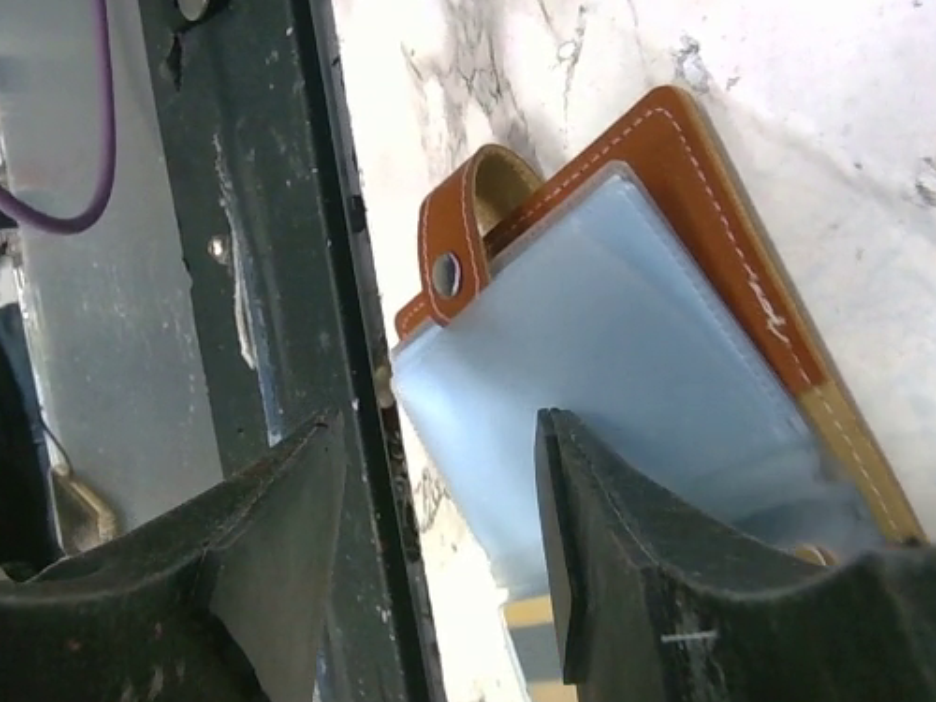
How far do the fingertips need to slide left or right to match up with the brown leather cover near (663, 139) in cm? Right by 4.0 cm
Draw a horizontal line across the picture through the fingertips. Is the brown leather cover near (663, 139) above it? Yes
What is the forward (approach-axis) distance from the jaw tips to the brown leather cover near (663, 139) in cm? About 2.7 cm
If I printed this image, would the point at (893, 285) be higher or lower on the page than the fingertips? Higher
